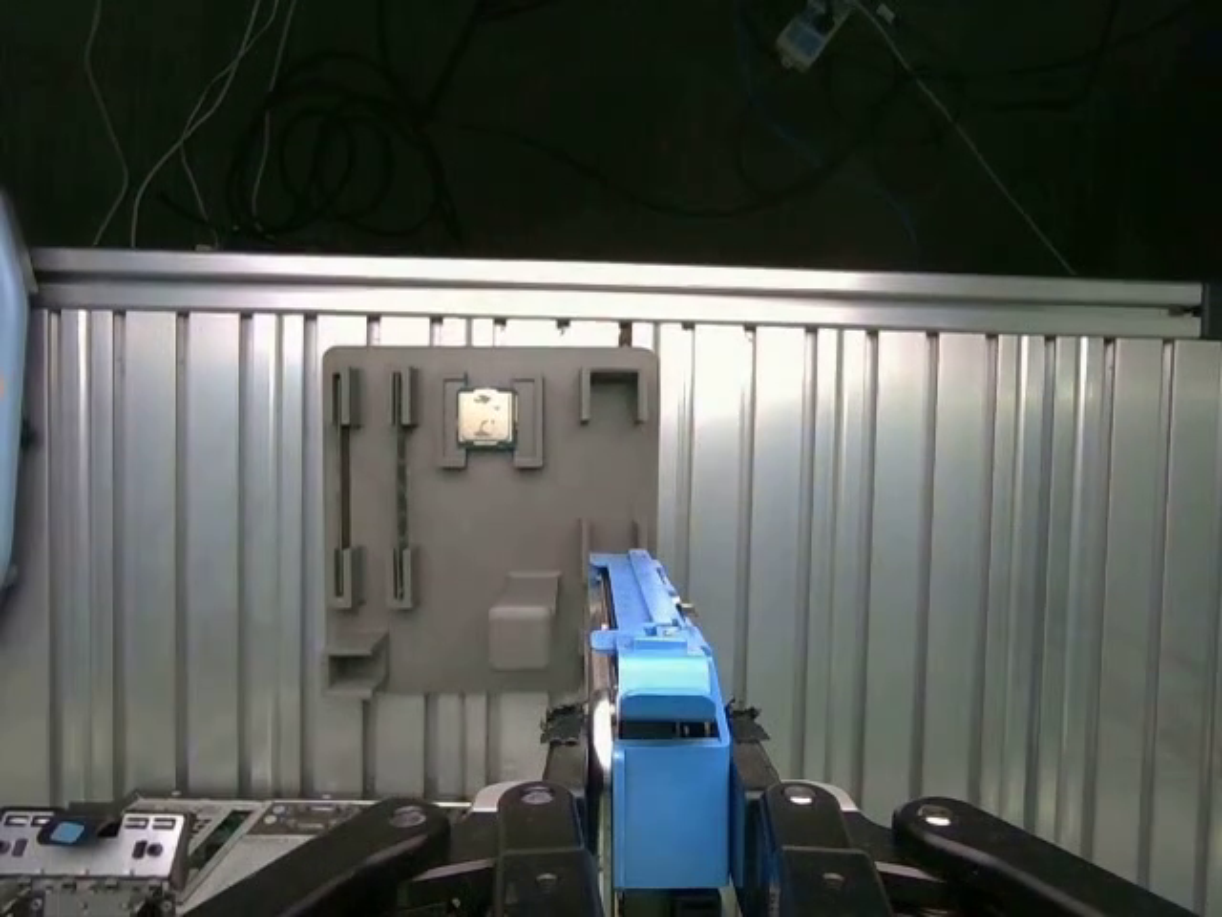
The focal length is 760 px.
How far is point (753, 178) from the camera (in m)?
1.295
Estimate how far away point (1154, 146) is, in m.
1.318
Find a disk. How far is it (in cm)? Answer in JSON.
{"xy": [667, 774], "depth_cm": 13.2}
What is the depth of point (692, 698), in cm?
13.6
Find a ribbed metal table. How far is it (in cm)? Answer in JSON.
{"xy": [917, 575], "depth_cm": 49.1}
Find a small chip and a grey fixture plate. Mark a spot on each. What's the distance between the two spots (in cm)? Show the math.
Small chip: at (482, 413), depth ≈ 45.9 cm
Grey fixture plate: at (487, 575), depth ≈ 47.4 cm
Offset across the image ≈ 10.1 cm
Depth offset = 47.4 − 45.9 = 1.5 cm
Total distance = √(offset across the image² + depth offset²) = √(10.1² + 1.5²) = 10.2 cm
